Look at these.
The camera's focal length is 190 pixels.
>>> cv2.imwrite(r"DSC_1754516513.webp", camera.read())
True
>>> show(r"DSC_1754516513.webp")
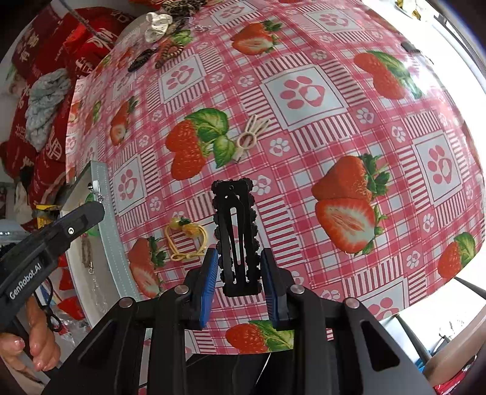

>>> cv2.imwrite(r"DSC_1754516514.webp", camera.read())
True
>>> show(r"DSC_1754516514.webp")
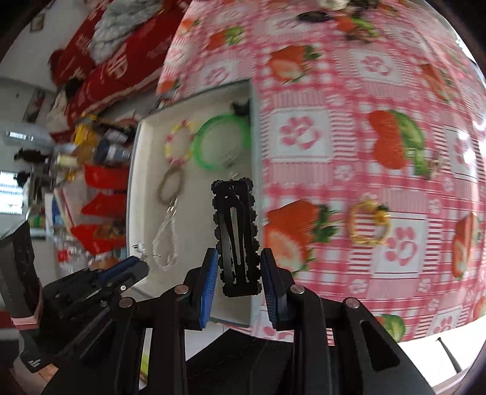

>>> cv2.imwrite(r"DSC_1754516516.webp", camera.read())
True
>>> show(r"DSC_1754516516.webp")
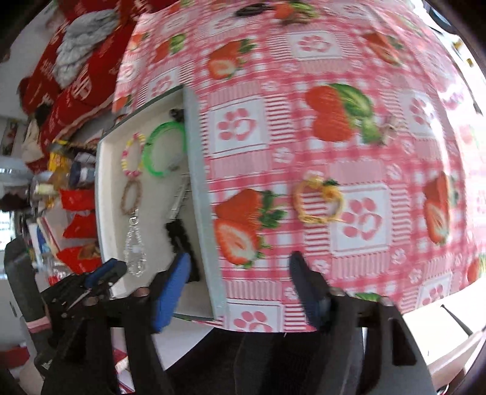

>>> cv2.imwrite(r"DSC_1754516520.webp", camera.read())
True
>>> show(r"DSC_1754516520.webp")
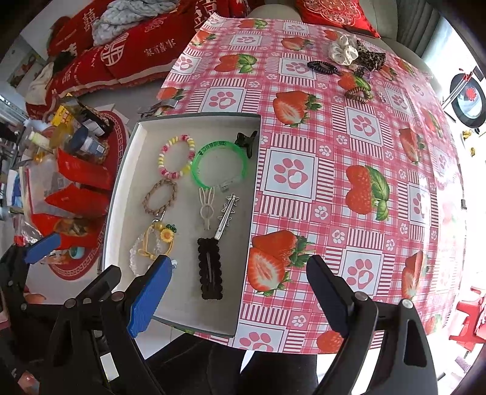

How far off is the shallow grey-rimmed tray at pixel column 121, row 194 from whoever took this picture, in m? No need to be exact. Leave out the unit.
0.25

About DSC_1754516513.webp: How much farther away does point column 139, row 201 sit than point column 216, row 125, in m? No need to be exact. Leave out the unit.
0.03

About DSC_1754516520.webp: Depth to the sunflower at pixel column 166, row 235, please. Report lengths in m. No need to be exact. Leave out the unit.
0.23

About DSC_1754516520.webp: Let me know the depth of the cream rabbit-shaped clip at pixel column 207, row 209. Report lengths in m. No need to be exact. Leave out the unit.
0.24

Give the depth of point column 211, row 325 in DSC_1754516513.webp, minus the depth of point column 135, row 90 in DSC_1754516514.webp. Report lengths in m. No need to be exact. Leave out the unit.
-0.88

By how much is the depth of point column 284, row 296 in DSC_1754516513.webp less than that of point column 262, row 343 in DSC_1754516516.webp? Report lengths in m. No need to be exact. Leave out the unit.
0.20

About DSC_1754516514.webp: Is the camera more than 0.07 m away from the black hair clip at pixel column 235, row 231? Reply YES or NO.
YES

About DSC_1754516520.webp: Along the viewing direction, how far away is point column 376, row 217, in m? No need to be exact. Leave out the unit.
0.22

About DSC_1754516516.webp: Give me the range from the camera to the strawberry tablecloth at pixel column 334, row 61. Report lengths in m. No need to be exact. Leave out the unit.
0.16

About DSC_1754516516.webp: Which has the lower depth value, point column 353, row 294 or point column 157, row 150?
point column 353, row 294

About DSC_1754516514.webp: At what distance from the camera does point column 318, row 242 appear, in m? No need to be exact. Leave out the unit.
0.18

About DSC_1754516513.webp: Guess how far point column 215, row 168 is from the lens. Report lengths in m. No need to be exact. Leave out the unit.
0.19

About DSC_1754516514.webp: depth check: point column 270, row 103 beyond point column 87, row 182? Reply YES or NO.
NO

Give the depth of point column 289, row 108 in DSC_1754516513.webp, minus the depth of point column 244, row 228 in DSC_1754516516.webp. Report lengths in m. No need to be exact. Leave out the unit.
-0.04

